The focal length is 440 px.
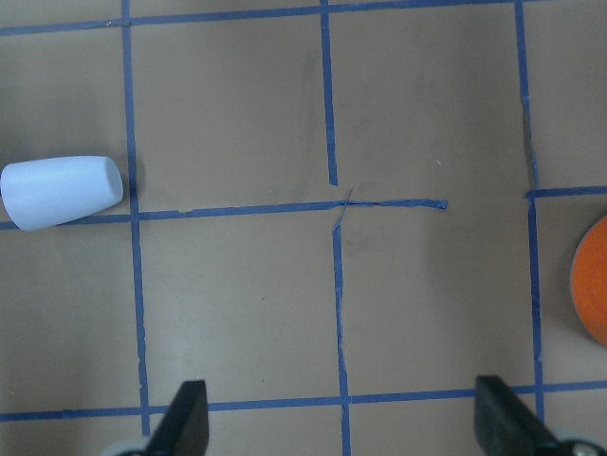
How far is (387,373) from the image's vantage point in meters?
0.536

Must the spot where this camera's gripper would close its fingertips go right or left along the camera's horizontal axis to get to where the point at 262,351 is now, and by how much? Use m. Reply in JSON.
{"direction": "left", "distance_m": 0.064}

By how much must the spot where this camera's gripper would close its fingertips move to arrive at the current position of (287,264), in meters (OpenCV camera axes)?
(-0.033, -0.015, 0.374)

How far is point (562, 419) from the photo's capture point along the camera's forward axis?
1.754 feet

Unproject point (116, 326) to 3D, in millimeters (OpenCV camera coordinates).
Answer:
(-230, 118, 537)

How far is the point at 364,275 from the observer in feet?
1.752

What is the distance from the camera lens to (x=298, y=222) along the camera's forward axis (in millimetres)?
534

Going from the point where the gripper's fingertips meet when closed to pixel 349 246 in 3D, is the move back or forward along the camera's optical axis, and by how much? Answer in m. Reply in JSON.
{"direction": "forward", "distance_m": 0.373}

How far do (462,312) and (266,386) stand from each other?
254 mm

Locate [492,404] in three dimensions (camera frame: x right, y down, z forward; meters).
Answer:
(0.056, 0.052, 0.131)

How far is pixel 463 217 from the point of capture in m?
0.532

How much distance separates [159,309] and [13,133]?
278 millimetres

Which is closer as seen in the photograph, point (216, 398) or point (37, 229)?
point (37, 229)

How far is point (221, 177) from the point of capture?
53.3 cm

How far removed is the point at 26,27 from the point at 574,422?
82.4cm

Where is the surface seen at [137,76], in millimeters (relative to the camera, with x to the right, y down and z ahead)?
(-203, -185, 532)

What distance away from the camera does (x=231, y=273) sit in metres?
0.535

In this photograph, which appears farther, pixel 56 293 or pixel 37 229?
pixel 56 293

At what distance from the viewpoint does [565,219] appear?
0.532 meters

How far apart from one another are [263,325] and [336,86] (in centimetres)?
30.1

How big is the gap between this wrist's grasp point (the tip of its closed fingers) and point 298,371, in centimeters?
39.4

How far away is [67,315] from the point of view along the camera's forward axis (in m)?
0.537

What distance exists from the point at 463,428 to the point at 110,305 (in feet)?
1.495

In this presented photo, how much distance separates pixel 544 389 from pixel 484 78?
38.5 centimetres

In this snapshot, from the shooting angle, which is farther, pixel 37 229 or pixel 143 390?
pixel 143 390
